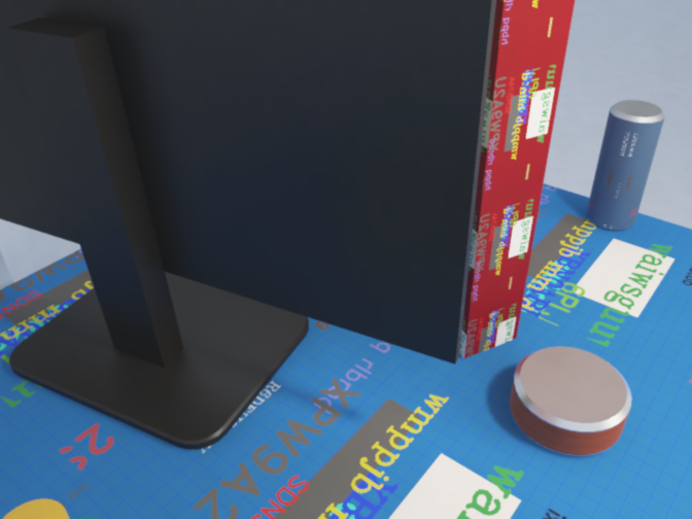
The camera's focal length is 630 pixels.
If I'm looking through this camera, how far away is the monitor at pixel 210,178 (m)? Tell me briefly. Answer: 0.419 metres.
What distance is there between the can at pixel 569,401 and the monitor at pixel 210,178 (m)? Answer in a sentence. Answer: I get 0.298 metres.
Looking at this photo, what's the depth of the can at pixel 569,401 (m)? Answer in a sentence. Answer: The can at pixel 569,401 sits about 0.452 metres away.
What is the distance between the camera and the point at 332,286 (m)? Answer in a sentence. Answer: The camera is 0.422 metres from the point at 332,286.
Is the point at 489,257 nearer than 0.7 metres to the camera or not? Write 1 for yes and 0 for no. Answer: 1
